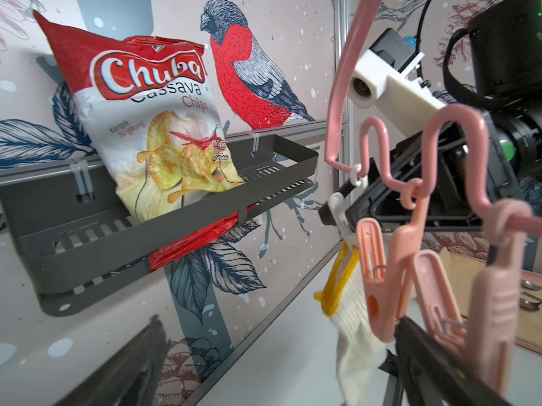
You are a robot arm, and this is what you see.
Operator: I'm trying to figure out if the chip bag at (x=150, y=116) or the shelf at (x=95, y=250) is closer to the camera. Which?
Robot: The shelf
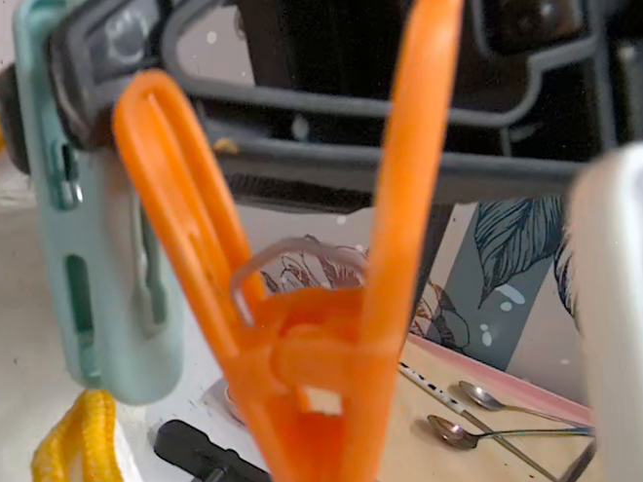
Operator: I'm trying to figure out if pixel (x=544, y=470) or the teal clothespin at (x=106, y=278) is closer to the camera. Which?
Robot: The teal clothespin at (x=106, y=278)
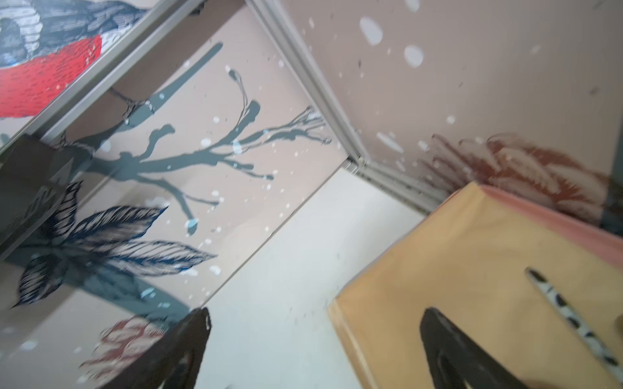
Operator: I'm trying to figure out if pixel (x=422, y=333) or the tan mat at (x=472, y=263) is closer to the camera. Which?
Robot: Pixel (x=422, y=333)
